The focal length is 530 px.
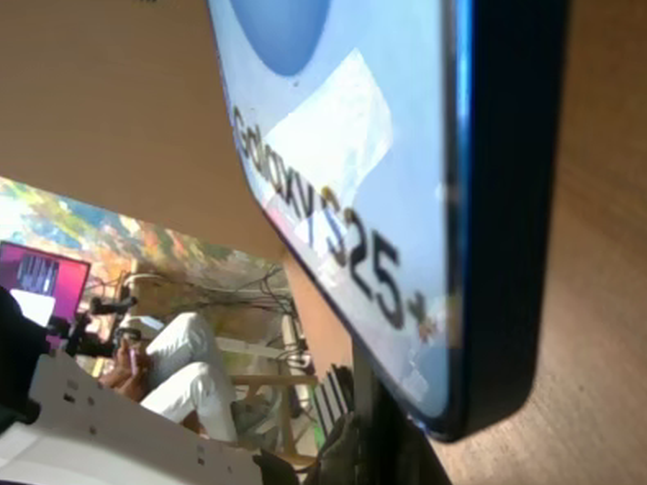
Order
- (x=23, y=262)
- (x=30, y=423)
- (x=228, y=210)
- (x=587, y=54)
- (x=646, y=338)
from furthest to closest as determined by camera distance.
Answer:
(x=23, y=262) → (x=228, y=210) → (x=587, y=54) → (x=646, y=338) → (x=30, y=423)

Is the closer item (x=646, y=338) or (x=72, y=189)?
(x=646, y=338)

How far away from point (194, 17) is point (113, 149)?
228mm

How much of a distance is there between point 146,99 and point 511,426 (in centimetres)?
66.3

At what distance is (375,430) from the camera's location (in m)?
0.082

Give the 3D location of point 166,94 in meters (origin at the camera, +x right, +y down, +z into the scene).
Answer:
(-0.223, -0.213, 0.799)

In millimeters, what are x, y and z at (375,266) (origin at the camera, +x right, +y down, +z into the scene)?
(5, 2, 50)

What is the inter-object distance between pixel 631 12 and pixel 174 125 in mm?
626

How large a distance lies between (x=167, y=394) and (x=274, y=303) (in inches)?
40.39

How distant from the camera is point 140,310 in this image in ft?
7.652

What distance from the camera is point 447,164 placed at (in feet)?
0.116

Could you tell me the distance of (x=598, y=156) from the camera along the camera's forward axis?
401 millimetres

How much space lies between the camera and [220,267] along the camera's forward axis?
101.32 inches

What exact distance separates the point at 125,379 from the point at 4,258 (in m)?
0.874

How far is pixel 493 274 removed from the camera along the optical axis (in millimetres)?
38

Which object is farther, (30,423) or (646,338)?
(646,338)

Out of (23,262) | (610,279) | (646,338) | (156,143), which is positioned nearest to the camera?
(646,338)

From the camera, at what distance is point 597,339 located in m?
0.356

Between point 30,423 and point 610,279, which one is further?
point 610,279

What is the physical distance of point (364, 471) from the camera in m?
0.072

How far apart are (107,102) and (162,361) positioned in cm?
120.1

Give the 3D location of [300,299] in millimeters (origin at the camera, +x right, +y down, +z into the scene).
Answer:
(-33, 88, 839)

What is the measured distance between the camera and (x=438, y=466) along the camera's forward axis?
2.82 inches
